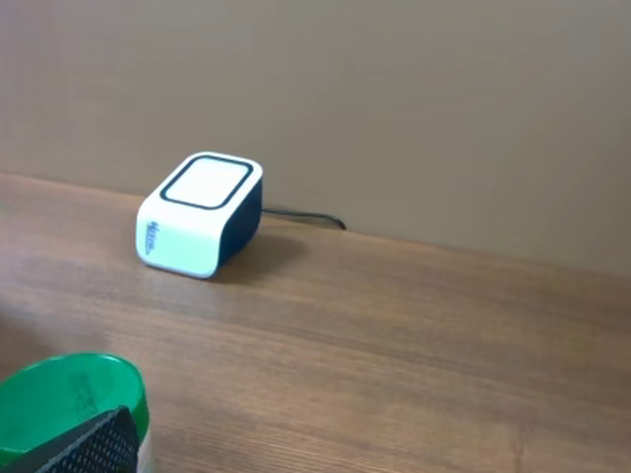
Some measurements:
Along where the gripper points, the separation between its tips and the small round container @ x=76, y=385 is 11.6 centimetres.
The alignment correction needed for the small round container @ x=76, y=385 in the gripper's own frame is 14.3 centimetres to the left and 8.5 centimetres down.
